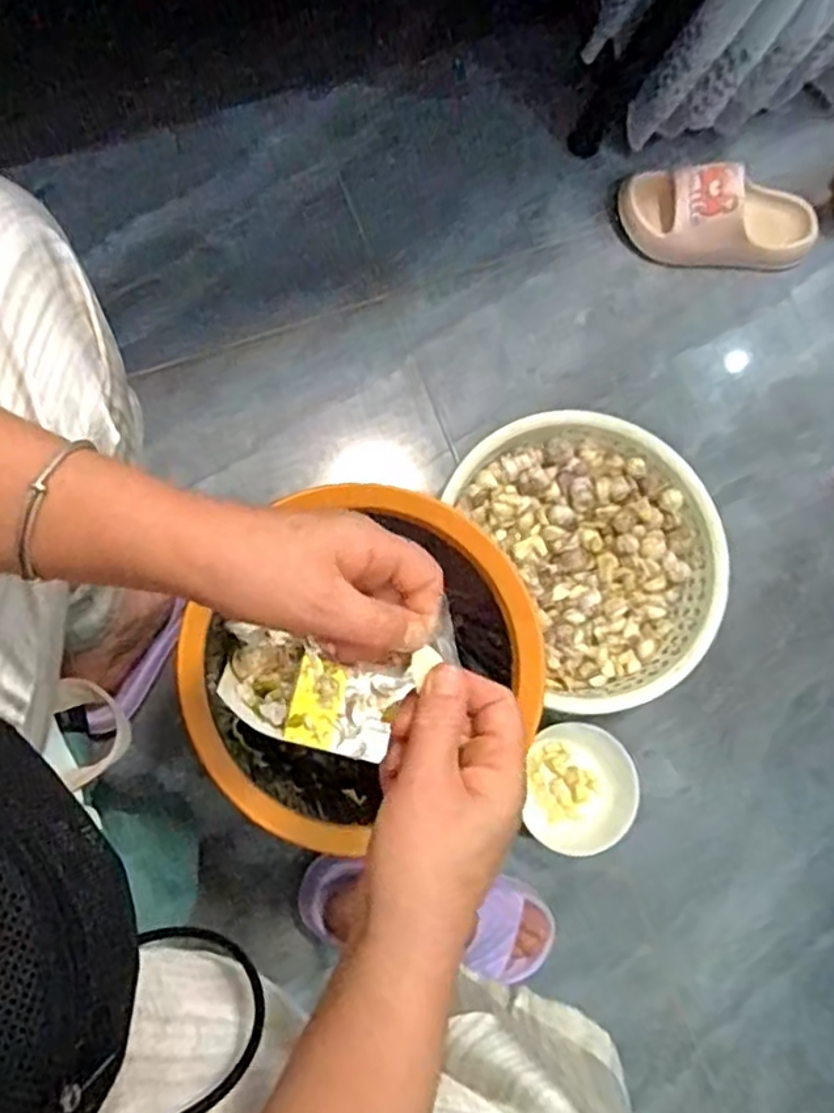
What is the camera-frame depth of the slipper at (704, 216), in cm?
93.0
